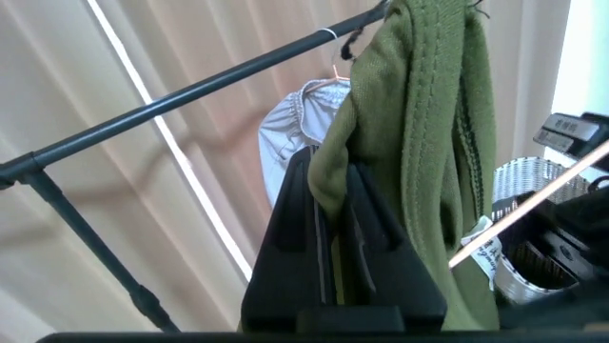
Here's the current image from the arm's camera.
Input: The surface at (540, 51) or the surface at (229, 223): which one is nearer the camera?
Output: The surface at (229, 223).
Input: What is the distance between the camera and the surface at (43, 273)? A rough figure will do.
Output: 63 cm.
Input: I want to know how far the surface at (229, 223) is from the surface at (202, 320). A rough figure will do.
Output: 35 cm.
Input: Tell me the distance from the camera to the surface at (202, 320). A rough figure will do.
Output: 90 cm.
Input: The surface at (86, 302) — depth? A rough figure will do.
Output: 71 cm.
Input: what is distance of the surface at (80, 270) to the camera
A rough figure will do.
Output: 69 cm.
